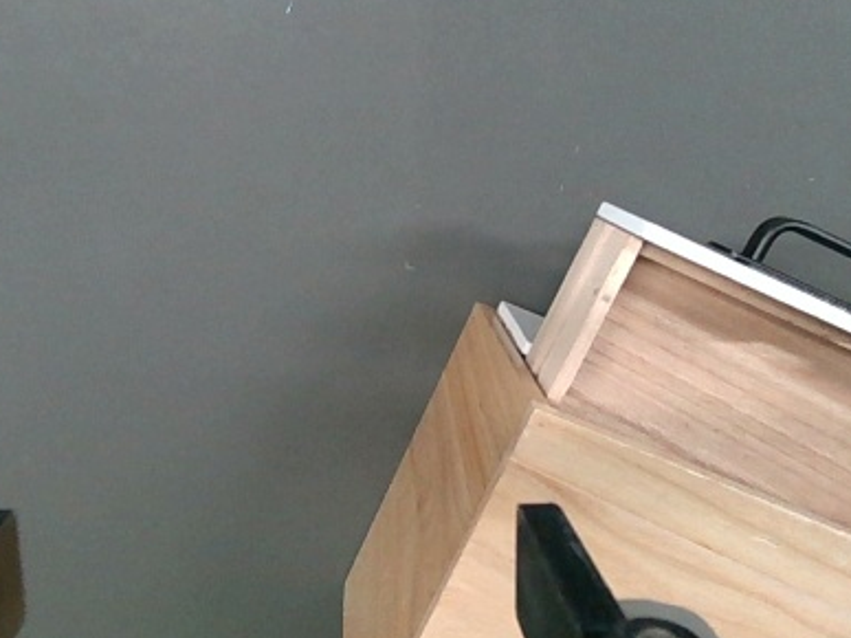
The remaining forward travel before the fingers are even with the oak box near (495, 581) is 0.274 meters.
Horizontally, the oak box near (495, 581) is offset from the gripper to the right.
